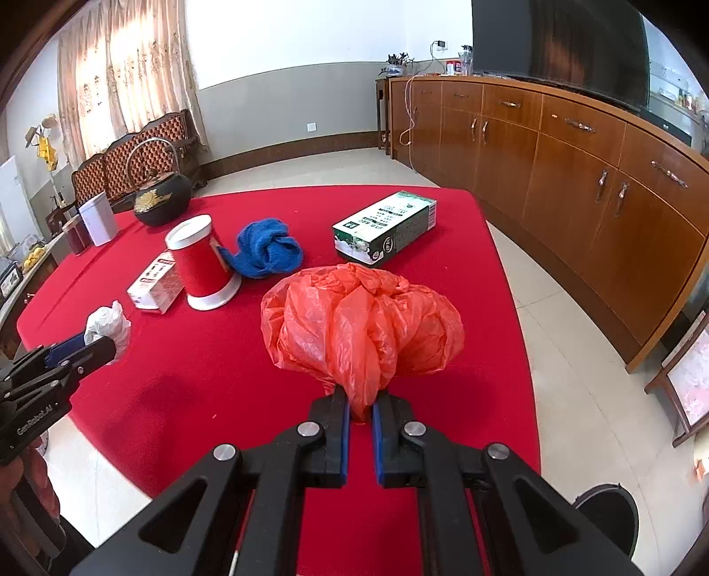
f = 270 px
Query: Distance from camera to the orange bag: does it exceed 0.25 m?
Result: nope
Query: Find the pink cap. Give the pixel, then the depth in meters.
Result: not in the image
